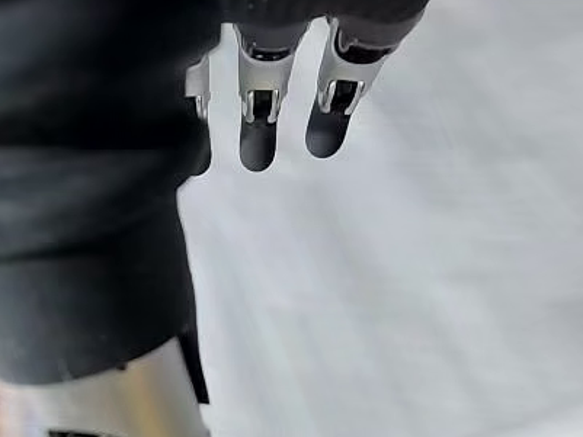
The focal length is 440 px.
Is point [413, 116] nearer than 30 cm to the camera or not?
No.
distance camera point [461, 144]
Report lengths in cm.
60.9 cm.
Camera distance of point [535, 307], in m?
0.544 m.
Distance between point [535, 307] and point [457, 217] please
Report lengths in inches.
5.5 in.
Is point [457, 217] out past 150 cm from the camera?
No.
